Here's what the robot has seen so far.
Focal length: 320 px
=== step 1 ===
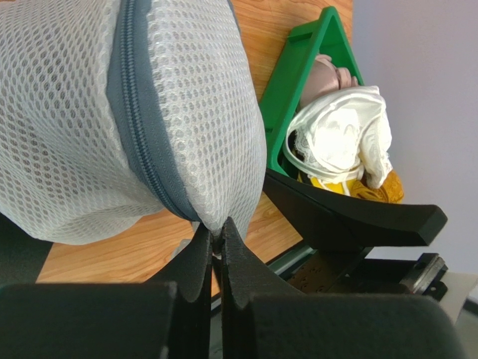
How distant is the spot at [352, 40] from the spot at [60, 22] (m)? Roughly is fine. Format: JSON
{"estimate_m": 0.64}
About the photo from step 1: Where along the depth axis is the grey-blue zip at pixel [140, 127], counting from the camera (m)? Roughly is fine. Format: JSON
{"estimate_m": 0.10}
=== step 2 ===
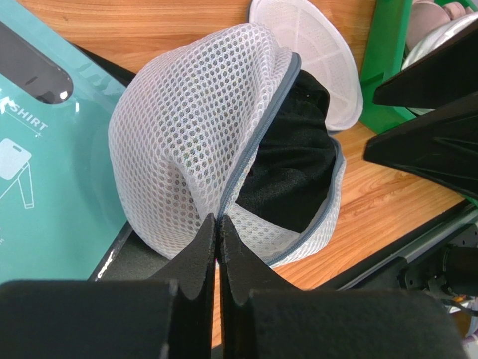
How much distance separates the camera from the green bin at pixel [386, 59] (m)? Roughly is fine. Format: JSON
{"estimate_m": 0.39}
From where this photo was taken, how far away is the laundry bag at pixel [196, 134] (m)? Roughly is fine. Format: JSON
{"estimate_m": 0.16}
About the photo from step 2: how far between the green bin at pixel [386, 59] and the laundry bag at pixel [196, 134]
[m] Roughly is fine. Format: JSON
{"estimate_m": 0.32}
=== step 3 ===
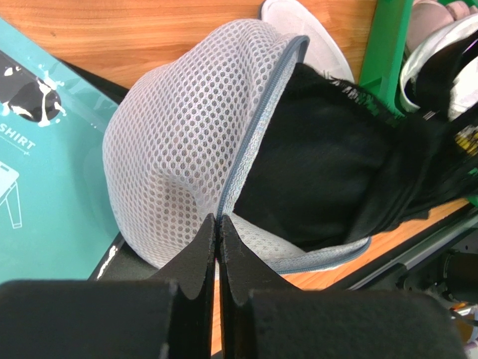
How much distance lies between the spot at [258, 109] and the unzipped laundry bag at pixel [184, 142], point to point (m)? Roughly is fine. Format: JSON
{"estimate_m": 0.04}
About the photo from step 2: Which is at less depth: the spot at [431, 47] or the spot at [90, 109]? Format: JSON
{"estimate": "spot at [90, 109]"}
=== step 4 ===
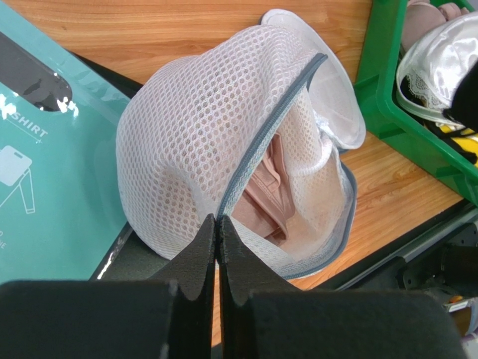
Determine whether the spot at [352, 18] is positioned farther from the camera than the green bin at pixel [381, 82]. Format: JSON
{"estimate": true}
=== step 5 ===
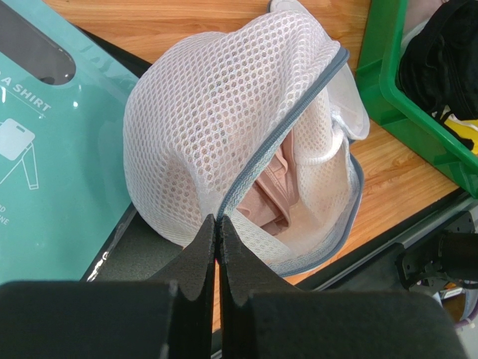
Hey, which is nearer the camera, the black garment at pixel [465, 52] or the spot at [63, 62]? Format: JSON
{"estimate": "spot at [63, 62]"}
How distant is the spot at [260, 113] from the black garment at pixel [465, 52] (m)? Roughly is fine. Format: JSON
{"estimate_m": 0.32}
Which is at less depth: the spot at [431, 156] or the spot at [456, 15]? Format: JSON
{"estimate": "spot at [456, 15]"}
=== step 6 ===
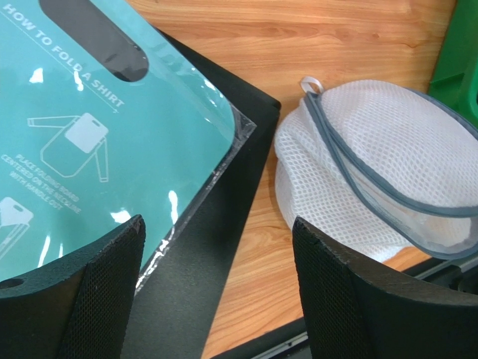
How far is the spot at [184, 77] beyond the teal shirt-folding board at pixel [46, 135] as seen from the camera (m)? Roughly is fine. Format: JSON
{"estimate_m": 0.05}
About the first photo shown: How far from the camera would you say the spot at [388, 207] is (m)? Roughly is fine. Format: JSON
{"estimate_m": 0.18}
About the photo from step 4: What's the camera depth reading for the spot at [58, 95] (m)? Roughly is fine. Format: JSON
{"estimate_m": 0.23}
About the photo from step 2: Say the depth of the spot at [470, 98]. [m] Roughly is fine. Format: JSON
{"estimate_m": 0.16}
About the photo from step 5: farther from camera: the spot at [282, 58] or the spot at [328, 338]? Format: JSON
{"estimate": "spot at [282, 58]"}
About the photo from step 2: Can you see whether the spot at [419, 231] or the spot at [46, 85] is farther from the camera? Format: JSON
{"estimate": "spot at [419, 231]"}
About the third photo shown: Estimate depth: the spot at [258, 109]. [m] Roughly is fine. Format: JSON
{"estimate_m": 0.15}
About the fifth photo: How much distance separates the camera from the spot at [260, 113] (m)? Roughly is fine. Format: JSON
{"estimate_m": 0.16}
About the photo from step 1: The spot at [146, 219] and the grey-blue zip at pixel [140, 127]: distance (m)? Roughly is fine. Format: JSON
{"estimate_m": 0.21}
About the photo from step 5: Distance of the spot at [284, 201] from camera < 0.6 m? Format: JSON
{"estimate": true}
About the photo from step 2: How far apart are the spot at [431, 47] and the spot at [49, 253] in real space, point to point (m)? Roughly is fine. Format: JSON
{"estimate_m": 0.44}
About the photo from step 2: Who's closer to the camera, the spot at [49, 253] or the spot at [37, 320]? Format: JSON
{"estimate": "spot at [37, 320]"}
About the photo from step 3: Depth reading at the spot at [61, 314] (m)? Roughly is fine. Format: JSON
{"estimate_m": 0.03}
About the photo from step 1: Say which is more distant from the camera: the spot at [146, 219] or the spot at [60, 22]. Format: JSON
{"estimate": "spot at [146, 219]"}
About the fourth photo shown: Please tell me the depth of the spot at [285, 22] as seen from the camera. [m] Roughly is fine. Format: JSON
{"estimate_m": 0.36}
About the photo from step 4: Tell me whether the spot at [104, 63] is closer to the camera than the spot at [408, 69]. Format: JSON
{"estimate": true}
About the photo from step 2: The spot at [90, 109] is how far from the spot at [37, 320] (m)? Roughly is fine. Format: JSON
{"estimate_m": 0.24}
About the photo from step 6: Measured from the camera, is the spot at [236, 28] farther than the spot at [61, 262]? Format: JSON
{"estimate": true}
